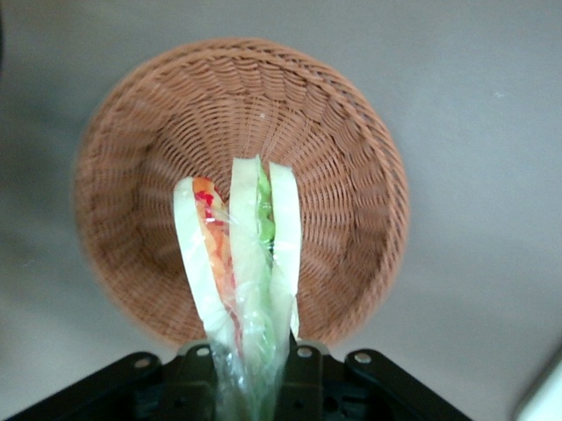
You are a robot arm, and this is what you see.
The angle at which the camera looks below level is 75 deg.
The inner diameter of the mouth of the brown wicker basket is 26.4 cm.
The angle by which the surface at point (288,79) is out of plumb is 31 deg.
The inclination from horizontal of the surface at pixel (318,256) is 5 deg.
